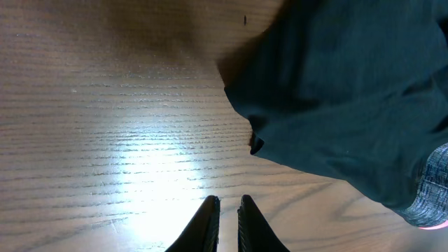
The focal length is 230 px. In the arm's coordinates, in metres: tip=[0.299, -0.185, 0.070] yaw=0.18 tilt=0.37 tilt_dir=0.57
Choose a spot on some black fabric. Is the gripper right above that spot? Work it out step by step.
Black fabric: pixel (337, 93)
Spot straight below the gripper: (187, 139)
Offset right in the picture ≈ 0.125 m
Offset up in the picture ≈ 0.031 m
Picture right, in the arm's axes = (cos(yaw), sin(yaw)) = (cos(0.18), sin(0.18)) = (0.984, 0.179)
Picture up, in the arm's axes = (-sin(yaw), cos(yaw)) = (-0.179, 0.984)
Move = offset right × picture right + offset up × picture up = 0.125 × (0.984, 0.179) + 0.031 × (-0.179, 0.984) = (0.117, 0.053) m
Target = tip + move = (0.299, -0.185) + (0.117, 0.053) = (0.416, -0.132) m
Length of the move = √(0.117² + 0.053²) = 0.128 m
Lined up (within 0.02 m)? 0.128 ≥ 0.02, so no
